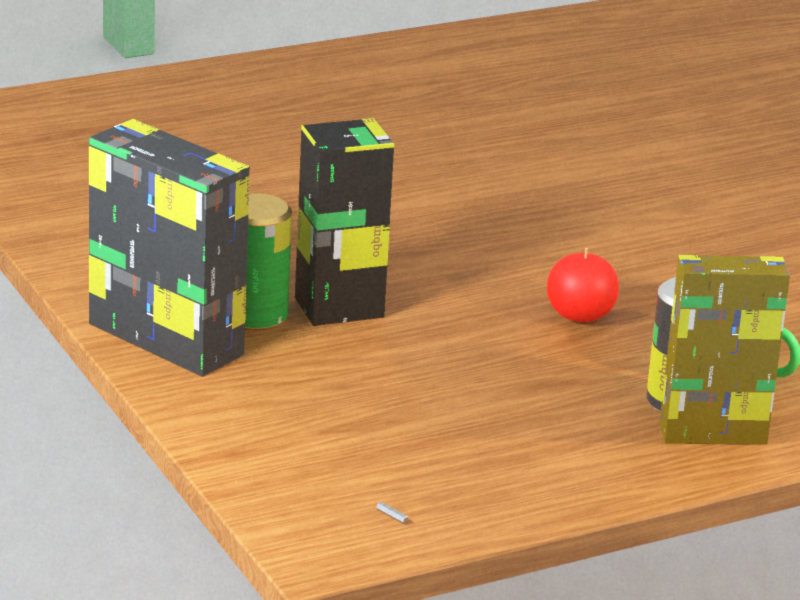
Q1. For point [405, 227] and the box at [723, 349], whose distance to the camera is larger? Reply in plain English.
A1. It would be point [405, 227].

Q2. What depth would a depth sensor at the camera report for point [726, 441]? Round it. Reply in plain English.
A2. Somewhere near 2.5 meters.

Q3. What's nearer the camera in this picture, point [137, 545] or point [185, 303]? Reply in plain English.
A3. Point [185, 303], it seems.

